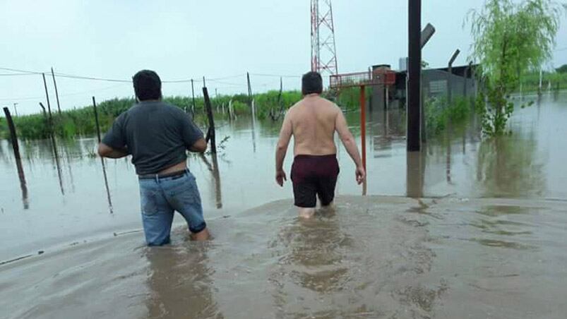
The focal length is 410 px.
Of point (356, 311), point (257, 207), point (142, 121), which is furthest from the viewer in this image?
point (257, 207)

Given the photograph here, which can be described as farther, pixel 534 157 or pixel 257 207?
pixel 534 157

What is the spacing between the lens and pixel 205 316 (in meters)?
2.62

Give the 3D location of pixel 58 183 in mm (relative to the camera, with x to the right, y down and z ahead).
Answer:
(-4619, 485, 8312)

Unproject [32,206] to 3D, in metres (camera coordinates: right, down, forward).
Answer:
(-4.00, 0.75, 6.45)

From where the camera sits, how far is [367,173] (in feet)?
23.3

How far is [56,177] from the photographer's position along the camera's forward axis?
9023 mm

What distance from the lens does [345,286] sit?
2.88m

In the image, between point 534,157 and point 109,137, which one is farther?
point 534,157

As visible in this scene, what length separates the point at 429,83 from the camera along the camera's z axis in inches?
693

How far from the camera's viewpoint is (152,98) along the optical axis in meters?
3.72

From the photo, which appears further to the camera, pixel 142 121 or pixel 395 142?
pixel 395 142

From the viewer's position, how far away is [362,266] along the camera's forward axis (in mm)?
3205

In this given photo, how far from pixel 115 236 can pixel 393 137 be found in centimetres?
913

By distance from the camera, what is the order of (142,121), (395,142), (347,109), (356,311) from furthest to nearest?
(347,109)
(395,142)
(142,121)
(356,311)

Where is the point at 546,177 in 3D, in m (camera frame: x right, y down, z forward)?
(3.83, 0.26, 5.90)

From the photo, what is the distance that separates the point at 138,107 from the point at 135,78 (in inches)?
10.2

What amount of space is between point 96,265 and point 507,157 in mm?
7197

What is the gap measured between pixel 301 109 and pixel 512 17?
839 cm

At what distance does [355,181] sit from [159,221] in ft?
11.9

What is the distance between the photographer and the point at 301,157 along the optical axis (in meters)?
4.36

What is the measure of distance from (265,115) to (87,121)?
1058 centimetres

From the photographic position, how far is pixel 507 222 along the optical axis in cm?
409
